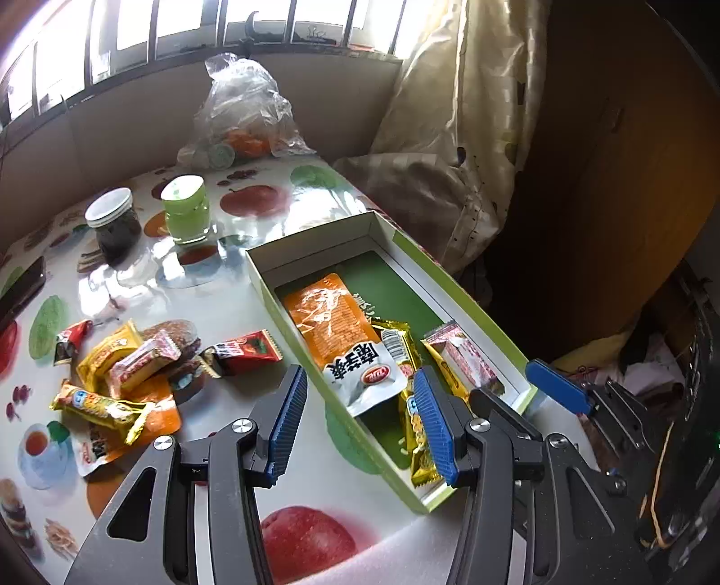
> Point to a green-and-white box, then give the depth in cm.
465,300, 23.9 cm
> How far into the scene is pixel 395,313, counting from the camera? Measure in cm.
About 25.4 cm.
> What is the Euclidean distance between pixel 161,443 and the orange-and-white pouch at 341,333? Measure in cm.
About 16.2 cm.
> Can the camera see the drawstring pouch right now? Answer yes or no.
No.
> Give a pixel on the green jar, and its distance along the optical axis in cm.
185,209, 24.0 cm
> From the viewpoint of this shot, is pixel 312,172 under 76 cm away? Answer yes or no.
Yes.
> When you look at this photo, can you tell me which of the two, the pink-and-brown wafer pack at 458,355 or pixel 389,200, is positioned farther away from the camera that took it?
Pixel 389,200.
